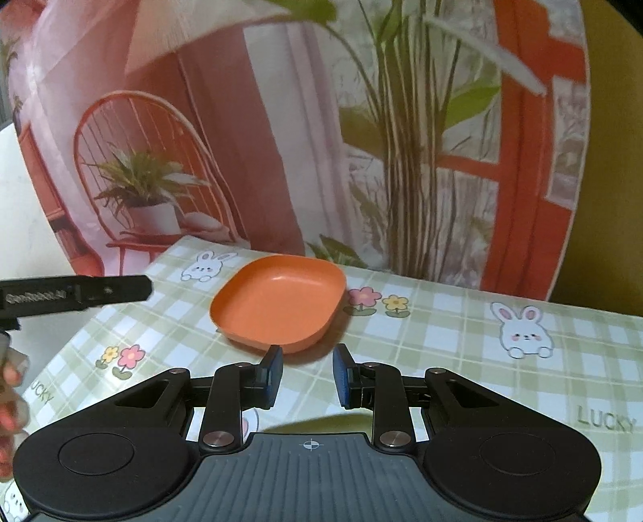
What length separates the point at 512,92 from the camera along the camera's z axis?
21.2 centimetres

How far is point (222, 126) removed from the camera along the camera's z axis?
37.8 cm

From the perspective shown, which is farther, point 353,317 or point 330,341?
point 353,317

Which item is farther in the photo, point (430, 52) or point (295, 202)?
point (295, 202)

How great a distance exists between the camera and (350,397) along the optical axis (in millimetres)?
93

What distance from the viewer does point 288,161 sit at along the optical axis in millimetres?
393

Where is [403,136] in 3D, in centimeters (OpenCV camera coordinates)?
(11.0, -16.5, 30.5)

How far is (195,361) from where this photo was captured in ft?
1.05

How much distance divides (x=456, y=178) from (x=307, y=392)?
28.9cm

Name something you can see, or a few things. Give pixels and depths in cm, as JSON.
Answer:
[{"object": "dish", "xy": [277, 303], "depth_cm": 37.3}]

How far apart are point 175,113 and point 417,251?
422 mm

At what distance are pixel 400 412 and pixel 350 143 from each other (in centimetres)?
34.2

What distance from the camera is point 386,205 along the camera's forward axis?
0.38 meters

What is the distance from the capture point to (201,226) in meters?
0.56

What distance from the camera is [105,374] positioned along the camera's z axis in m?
0.31

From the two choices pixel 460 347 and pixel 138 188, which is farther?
pixel 138 188

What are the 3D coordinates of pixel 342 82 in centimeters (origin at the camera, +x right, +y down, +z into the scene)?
(4.0, -22.6, 28.6)

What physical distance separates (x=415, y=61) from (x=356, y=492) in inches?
13.58
